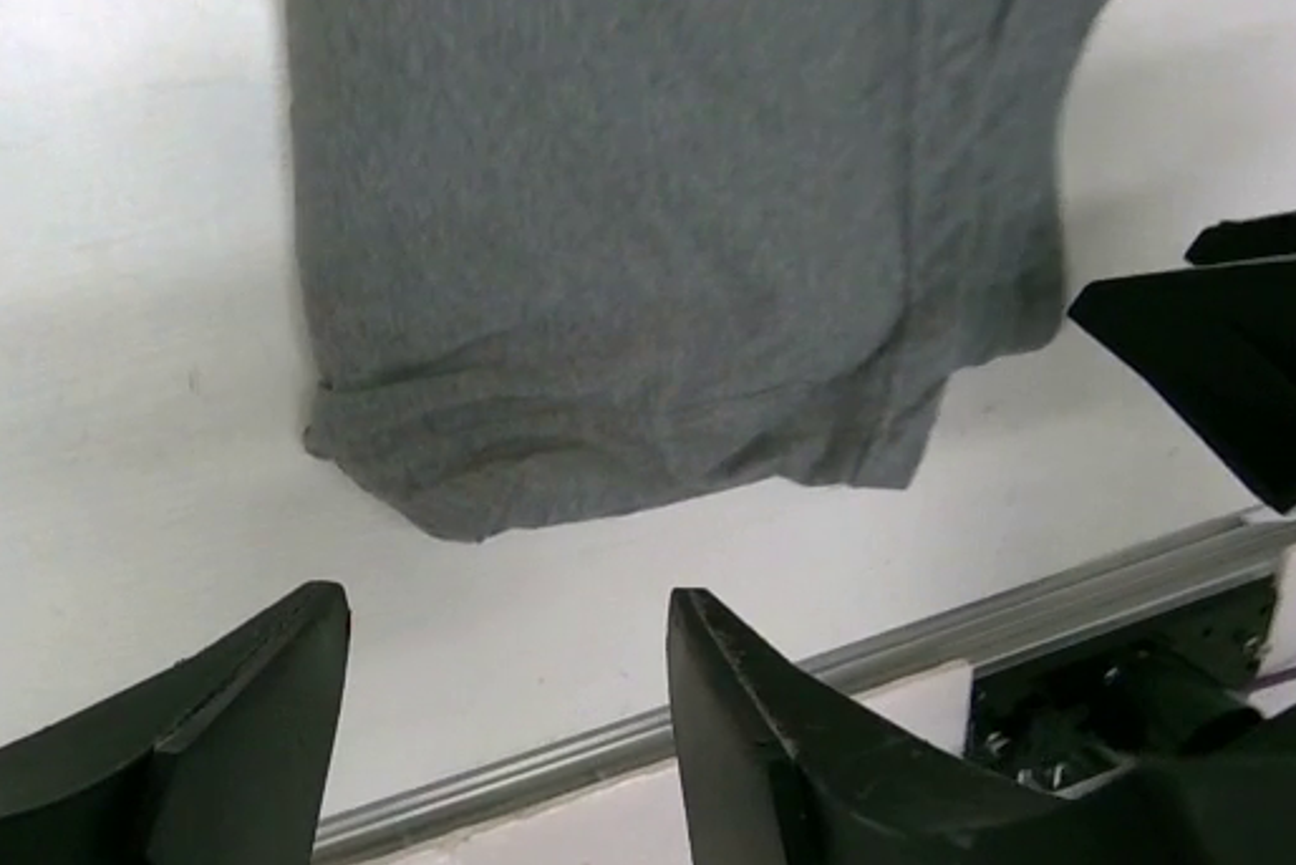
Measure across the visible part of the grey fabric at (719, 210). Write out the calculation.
Physical size ≈ 25.8 cm
Edge pixels: (298, 210), (1057, 210)
Size in pixels = 1057 - 298 = 759 px
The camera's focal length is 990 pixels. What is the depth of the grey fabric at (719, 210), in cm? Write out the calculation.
Depth = focal length · physical size / size in pixels = 990 · 25.8 / 759 = 33.7 cm
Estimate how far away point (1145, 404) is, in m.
0.46
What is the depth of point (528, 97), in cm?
29.0
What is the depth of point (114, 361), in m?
0.32
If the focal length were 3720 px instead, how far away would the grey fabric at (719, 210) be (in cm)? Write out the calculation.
Depth = focal length · physical size / size in pixels = 3720 · 25.8 / 759 = 126.5 cm
